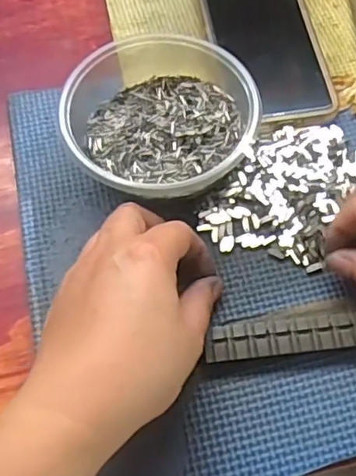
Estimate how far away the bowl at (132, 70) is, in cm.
35.4
